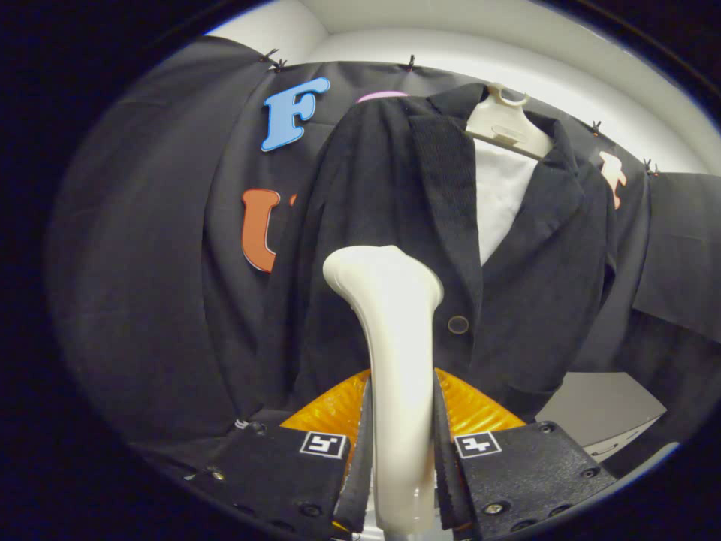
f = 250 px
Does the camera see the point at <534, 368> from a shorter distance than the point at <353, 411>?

no

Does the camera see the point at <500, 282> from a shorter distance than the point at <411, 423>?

no

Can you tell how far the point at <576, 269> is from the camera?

0.205 m

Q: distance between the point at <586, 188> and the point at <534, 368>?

0.279 m

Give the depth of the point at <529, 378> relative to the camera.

0.219 m

